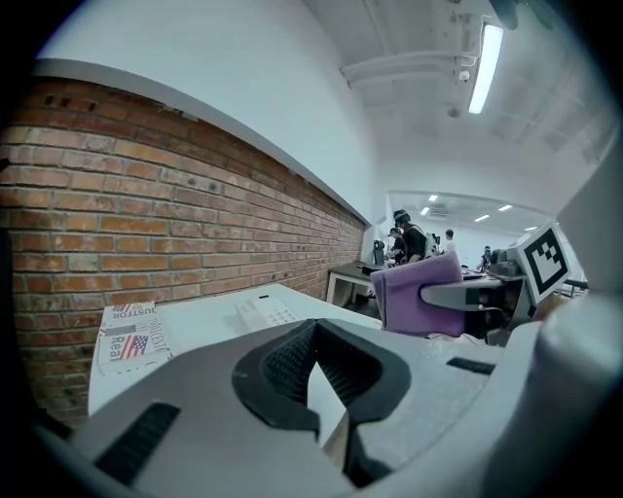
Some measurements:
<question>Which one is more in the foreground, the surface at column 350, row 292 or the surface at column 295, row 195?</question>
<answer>surface at column 295, row 195</answer>
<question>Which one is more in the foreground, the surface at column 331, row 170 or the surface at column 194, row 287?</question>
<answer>surface at column 194, row 287</answer>
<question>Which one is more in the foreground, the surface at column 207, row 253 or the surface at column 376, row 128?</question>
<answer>surface at column 207, row 253</answer>
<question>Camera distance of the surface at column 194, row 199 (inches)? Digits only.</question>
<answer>17.4</answer>
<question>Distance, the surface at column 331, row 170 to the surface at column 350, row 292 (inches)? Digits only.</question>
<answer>74.5</answer>
